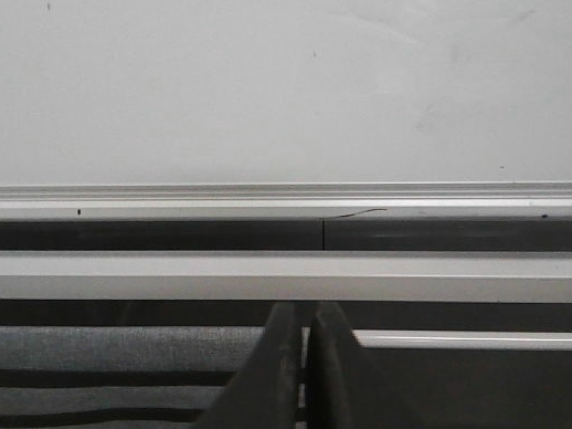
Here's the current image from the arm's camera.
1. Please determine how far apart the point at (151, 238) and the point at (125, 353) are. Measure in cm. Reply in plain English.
The distance is about 9.1 centimetres.
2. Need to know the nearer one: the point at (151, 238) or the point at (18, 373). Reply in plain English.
Pretty sure it's the point at (151, 238).
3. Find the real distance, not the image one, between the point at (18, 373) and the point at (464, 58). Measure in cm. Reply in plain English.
They're about 32.1 centimetres apart.
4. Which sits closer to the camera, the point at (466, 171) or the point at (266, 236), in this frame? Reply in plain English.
That would be the point at (466, 171).
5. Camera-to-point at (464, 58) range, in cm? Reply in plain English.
Depth: 21.3 centimetres.
